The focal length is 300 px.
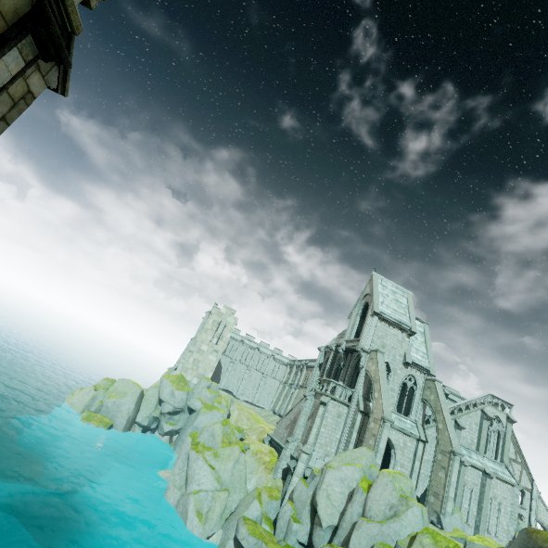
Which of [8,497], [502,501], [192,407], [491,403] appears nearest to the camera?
[8,497]

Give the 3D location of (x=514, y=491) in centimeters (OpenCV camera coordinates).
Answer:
(2429, 2211, 3021)

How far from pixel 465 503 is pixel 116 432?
39079 millimetres

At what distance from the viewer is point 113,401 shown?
37624 mm

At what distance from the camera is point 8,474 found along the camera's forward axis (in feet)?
97.9

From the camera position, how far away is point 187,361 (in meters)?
46.3

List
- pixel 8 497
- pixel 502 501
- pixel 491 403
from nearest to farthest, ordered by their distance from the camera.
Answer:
pixel 8 497, pixel 502 501, pixel 491 403

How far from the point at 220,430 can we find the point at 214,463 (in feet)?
9.91

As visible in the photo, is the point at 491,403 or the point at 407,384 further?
the point at 491,403

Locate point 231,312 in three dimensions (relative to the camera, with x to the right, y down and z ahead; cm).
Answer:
(-743, 661, 5095)

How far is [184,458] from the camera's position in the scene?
26.8 m

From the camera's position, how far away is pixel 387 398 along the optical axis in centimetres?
2529

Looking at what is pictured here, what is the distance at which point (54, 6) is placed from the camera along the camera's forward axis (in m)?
5.28

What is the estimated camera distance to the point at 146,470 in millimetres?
30660

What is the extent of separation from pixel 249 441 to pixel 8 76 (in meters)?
35.0

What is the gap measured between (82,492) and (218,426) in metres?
12.4

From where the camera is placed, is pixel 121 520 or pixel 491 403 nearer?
pixel 121 520

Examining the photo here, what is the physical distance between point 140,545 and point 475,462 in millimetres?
30993

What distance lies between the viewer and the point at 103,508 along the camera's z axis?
23.0 metres

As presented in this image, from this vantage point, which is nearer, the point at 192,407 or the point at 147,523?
the point at 147,523

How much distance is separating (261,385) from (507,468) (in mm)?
40264

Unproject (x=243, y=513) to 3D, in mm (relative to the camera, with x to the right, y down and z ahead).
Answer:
(-2384, 18473, 22451)

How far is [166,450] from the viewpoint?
3772 cm
